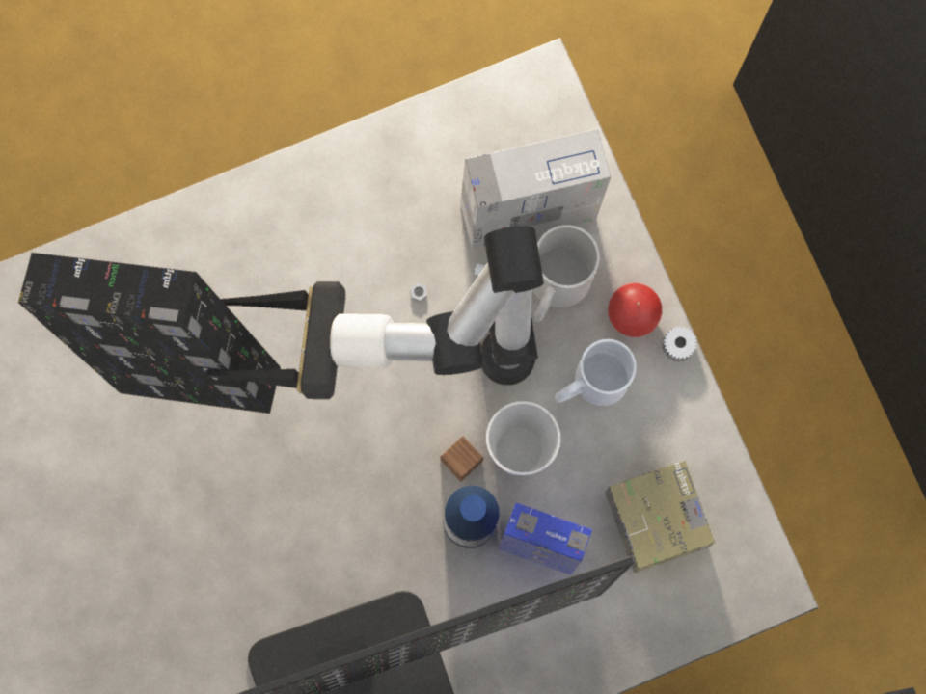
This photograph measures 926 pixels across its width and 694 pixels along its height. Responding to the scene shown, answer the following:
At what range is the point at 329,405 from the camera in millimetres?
2797

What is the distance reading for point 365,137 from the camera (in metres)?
2.863

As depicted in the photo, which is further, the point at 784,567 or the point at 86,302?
the point at 784,567

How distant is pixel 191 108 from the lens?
139.10 inches

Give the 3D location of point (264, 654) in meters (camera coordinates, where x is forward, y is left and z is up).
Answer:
(2.727, 0.236, -0.367)

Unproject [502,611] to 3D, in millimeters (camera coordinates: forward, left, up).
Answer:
(2311, -39, -267)

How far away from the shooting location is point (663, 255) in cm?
351.0

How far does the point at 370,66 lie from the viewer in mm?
3554

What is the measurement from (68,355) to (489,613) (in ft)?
2.518

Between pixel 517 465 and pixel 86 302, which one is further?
pixel 517 465

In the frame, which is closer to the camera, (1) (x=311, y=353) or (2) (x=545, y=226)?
(1) (x=311, y=353)

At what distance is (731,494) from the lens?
2.790 meters

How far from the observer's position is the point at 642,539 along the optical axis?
2719 mm

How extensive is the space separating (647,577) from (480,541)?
216 millimetres

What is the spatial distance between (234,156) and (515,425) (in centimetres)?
93.0

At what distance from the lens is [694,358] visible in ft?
9.256

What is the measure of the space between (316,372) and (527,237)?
0.897ft

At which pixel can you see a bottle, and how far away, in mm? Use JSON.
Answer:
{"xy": [471, 517], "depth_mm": 2638}

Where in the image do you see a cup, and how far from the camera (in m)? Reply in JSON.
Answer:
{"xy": [523, 438], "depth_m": 2.792}
